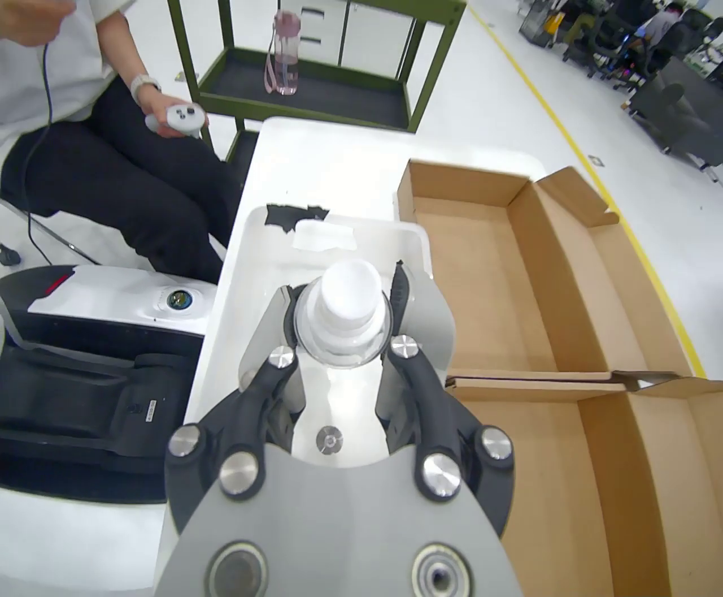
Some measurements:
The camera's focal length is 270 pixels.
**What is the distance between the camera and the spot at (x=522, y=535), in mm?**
Estimated at 254 millimetres.

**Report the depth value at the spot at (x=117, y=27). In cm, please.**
It's about 45.4 centimetres away.

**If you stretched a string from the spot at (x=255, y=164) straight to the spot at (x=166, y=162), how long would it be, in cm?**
I'd say 25.5 centimetres.

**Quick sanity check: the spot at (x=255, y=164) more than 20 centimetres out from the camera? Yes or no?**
Yes.

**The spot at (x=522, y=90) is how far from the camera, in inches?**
Close to 86.1 inches.

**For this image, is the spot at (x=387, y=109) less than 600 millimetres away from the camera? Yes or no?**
No.

